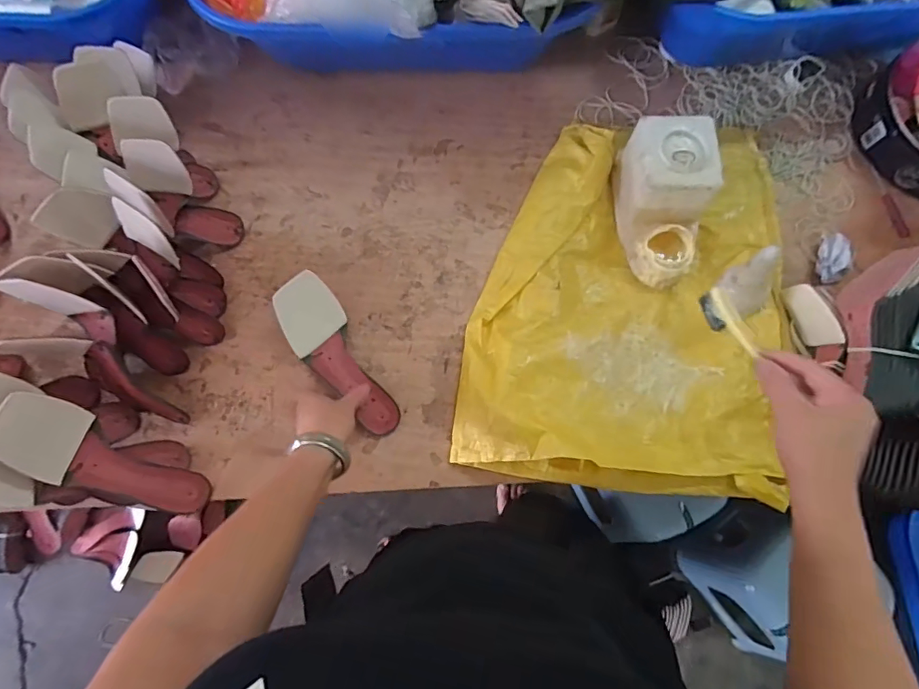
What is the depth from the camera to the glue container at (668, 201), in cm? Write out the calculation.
Edges: (663, 116), (663, 287)
Physical size across the line of sight ≈ 24.4 cm
Size in the image = 287 - 116 = 171 px
Focal length ≈ 480 px
Distance from the camera = focal length * physical size / size in the image = 480 * 24.4 / 171 = 68.5 cm
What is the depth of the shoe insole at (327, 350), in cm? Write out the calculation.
Edges: (289, 279), (379, 436)
Physical size across the line of sight ≈ 25.1 cm
Size in the image = sqrt((379 - 289)^2 + (436 - 279)^2) = 181 px
Distance from the camera = focal length * physical size / size in the image = 480 * 25.1 / 181 = 66.6 cm
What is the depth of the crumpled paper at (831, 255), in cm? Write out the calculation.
Edges: (833, 232), (833, 284)
Physical size across the line of sight ≈ 7.6 cm
Size in the image = 284 - 232 = 52 px
Distance from the camera = focal length * physical size / size in the image = 480 * 7.6 / 52 = 70.2 cm
